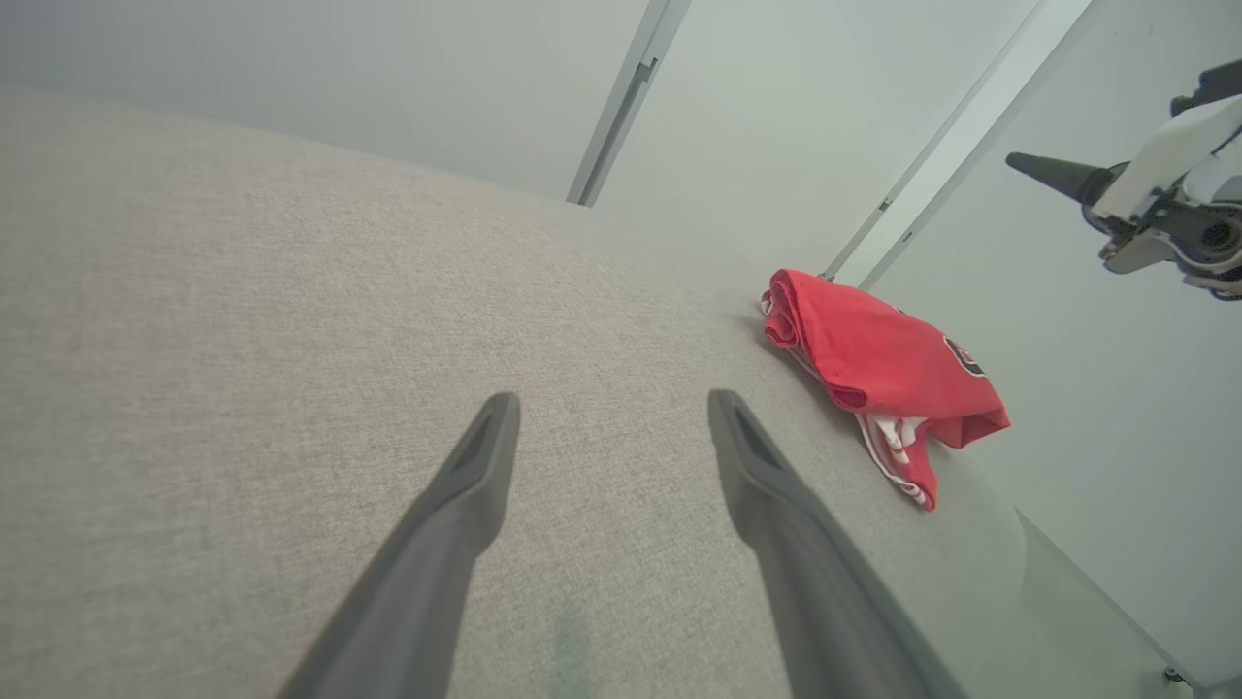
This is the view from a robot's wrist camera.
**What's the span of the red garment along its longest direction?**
21.2 cm, roughly.

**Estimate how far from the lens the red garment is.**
It's roughly 34.7 cm from the lens.

